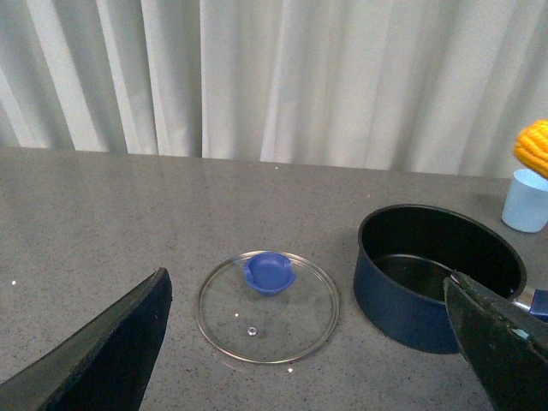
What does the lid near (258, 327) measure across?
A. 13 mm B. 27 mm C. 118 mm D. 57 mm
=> C
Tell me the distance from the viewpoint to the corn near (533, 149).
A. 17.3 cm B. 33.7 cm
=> B
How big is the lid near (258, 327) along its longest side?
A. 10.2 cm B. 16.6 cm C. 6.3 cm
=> B
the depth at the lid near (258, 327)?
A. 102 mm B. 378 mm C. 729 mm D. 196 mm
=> B
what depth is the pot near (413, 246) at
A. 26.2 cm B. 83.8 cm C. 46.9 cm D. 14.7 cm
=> C
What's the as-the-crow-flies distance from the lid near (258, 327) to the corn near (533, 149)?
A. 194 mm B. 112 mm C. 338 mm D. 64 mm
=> C
